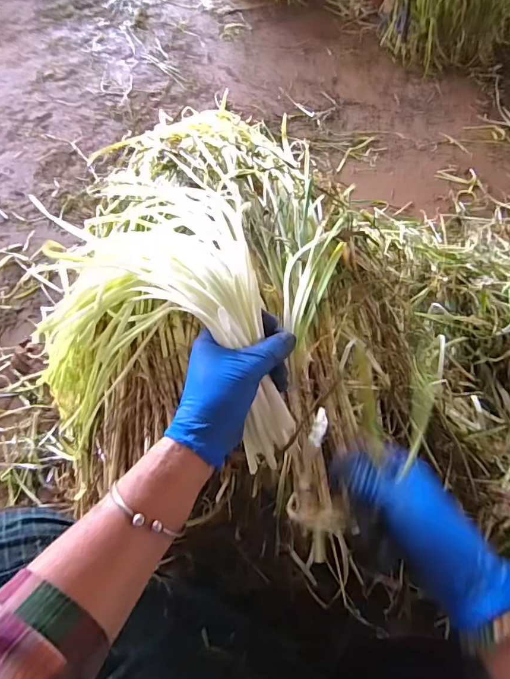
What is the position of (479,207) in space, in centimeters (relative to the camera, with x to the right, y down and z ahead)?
(57.0, -34.2, 105.0)

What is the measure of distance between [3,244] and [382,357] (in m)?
0.99

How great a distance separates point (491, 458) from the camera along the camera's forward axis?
63.5 cm

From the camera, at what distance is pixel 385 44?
1379 millimetres

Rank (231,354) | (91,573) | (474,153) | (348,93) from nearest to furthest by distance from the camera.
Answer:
(91,573)
(231,354)
(474,153)
(348,93)

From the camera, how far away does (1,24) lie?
5.206ft

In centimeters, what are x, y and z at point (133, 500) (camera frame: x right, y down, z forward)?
(-7.8, 10.1, 30.7)

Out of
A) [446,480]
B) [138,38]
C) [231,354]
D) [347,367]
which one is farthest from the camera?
[138,38]

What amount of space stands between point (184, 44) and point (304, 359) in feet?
5.11

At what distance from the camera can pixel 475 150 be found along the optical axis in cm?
116.0

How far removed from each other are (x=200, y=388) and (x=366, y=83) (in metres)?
1.39

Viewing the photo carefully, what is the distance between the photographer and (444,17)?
3.780ft

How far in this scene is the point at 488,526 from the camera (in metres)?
0.61

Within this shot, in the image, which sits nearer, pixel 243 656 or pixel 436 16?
pixel 243 656

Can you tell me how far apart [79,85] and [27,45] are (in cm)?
34.2

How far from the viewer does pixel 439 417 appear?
23.91 inches

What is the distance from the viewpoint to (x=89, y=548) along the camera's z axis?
295 mm

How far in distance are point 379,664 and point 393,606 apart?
0.220 feet

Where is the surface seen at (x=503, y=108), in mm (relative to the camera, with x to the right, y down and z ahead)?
(765, -716, 1236)

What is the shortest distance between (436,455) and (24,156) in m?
1.30

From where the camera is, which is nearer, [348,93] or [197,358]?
[197,358]

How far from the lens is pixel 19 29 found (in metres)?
1.55

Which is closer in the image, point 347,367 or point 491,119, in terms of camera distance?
point 347,367
